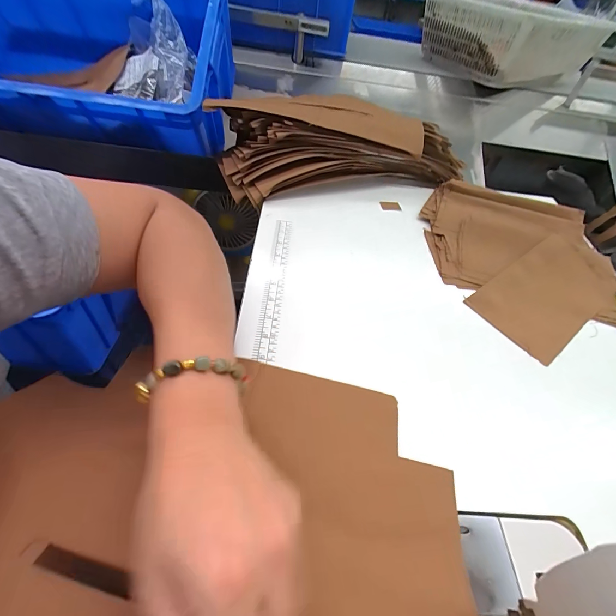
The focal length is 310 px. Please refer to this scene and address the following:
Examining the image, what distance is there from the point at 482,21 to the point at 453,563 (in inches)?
41.70

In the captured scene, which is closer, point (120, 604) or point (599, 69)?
point (120, 604)

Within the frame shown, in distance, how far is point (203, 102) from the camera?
0.46 metres

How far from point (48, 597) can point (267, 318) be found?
0.24 m

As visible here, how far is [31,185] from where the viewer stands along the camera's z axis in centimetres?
20.4

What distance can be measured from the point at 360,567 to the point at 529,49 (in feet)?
3.29

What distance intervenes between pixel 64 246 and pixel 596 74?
1.13 metres

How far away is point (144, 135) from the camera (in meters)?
0.52

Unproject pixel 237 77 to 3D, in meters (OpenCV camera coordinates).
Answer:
(-0.186, -0.605, 0.815)

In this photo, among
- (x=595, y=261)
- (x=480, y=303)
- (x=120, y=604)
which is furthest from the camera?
(x=595, y=261)

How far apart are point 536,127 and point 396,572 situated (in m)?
1.11

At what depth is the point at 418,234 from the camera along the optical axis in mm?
468

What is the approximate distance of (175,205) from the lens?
0.29 m

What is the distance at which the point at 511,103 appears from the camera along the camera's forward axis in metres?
0.82

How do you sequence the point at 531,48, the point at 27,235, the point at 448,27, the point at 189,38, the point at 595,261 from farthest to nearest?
the point at 448,27 > the point at 531,48 > the point at 189,38 > the point at 595,261 > the point at 27,235

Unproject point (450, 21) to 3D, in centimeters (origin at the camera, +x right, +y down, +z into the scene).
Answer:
(34.3, -69.2, 74.8)

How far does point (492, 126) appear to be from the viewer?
0.86 m

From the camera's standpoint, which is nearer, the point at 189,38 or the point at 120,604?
the point at 120,604

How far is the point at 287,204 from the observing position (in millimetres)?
481

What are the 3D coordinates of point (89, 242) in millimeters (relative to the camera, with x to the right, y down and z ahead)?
(-162, -48, 230)

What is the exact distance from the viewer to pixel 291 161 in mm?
476

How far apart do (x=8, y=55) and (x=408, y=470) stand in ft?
3.40

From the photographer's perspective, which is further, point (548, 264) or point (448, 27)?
point (448, 27)
